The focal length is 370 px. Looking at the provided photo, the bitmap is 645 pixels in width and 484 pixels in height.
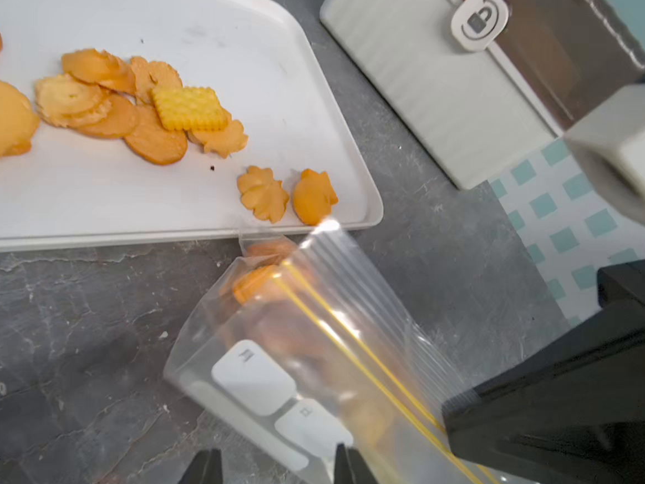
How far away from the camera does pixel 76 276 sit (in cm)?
16.9

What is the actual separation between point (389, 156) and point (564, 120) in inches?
7.46

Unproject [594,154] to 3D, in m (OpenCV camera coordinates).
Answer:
(0.076, -0.023, 0.119)

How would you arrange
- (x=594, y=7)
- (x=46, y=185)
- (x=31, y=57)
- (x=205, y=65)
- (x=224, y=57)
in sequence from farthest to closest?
(x=594, y=7) → (x=224, y=57) → (x=205, y=65) → (x=31, y=57) → (x=46, y=185)

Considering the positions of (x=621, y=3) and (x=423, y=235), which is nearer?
(x=423, y=235)

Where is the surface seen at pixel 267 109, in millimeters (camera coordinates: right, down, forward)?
(-52, -112, 339)

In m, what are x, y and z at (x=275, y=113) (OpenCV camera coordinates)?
(-0.045, -0.110, 0.345)

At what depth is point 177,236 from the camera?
207mm

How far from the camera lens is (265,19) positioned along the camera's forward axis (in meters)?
0.41

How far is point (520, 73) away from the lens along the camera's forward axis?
1.475 feet

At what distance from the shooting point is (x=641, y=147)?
0.10 meters

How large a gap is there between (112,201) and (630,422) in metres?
0.24

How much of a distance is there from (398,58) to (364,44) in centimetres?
4.9

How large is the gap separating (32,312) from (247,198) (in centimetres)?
14.8

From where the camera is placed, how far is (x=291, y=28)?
43.2cm

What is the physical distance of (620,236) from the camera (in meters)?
0.59

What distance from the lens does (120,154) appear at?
0.700 feet

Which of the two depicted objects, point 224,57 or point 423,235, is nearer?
point 224,57

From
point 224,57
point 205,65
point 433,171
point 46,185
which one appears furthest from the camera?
point 433,171

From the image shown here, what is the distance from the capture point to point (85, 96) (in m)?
0.20

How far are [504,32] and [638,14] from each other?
27.9cm

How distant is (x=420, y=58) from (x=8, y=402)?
0.50 m
